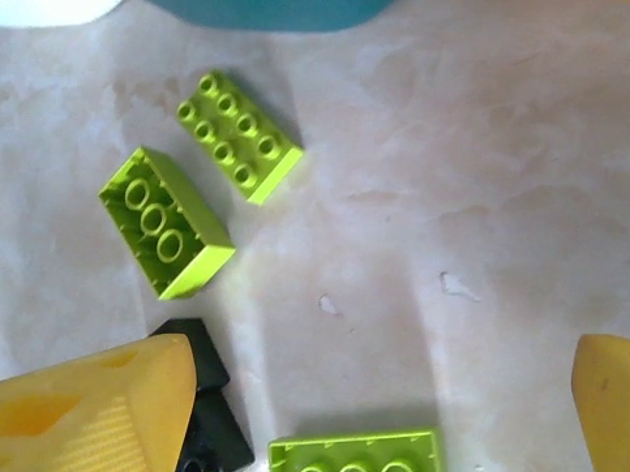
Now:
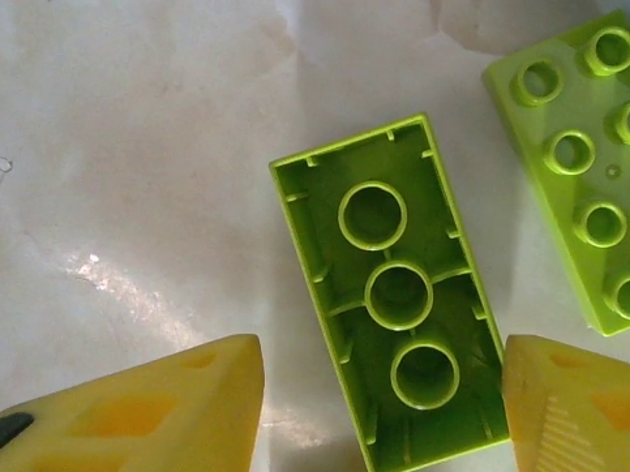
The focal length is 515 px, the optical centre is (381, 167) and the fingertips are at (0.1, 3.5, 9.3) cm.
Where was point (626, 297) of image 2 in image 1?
[246, 178]
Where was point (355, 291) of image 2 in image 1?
[138, 227]
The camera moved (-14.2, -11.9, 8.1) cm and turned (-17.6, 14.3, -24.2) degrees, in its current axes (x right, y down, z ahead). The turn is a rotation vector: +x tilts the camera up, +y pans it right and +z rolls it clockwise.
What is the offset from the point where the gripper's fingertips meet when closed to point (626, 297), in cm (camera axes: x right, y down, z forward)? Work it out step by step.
Match in image 1: (246, 178)
Lens distortion: small
Without the rotation = (246, 178) rotated by (17.6, -14.3, 24.2) degrees = (131, -86)
Parallax in x = 131 - 626 = -495 px
Pixels from centre = 131 - 381 = -250 px
Depth = (focal length · move right - pixels from centre · move ahead) / parallax = (515 · (-14.2) - (-250) · 8.1) / (-495) = (-7313 - (-2025)) / (-495) = -5288 / (-495) = 10.7 cm
Right of the camera = (x - centre x) · depth / focal length = (626 - 381) · 10.7 / 515 = 5.1 cm
Down from the camera = (y - centre y) · depth / focal length = (297 - 167) · 10.7 / 515 = 2.7 cm
Offset = (right, down, depth) - fingertips = (5.1, 2.7, 10.7) - (0.1, 3.5, 9.3) = (5.0, -0.8, 1.4) cm
Between the fingers? no
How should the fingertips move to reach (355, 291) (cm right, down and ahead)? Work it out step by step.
Match in image 1: (138, 227)
Lens distortion: small
Without the rotation = (138, 227) rotated by (17.6, -14.3, 24.2) degrees = (-26, -94)
Parallax in y = -94 - 291 = -385 px
Pixels from centre = -94 - 167 = -261 px
Depth = (focal length · move down - pixels from centre · move ahead) / parallax = (515 · (-11.9) - (-261) · 8.1) / (-385) = (-6128.5 - (-2114.1)) / (-385) = -4014.4 / (-385) = 10.4 cm
Right of the camera = (x - centre x) · depth / focal length = (355 - 381) · 10.4 / 515 = -0.5 cm
Down from the camera = (y - centre y) · depth / focal length = (291 - 167) · 10.4 / 515 = 2.5 cm
Offset = (right, down, depth) - fingertips = (-0.5, 2.5, 10.4) - (0.1, 3.5, 9.3) = (-0.6, -1.0, 1.1) cm
Between the fingers? maybe
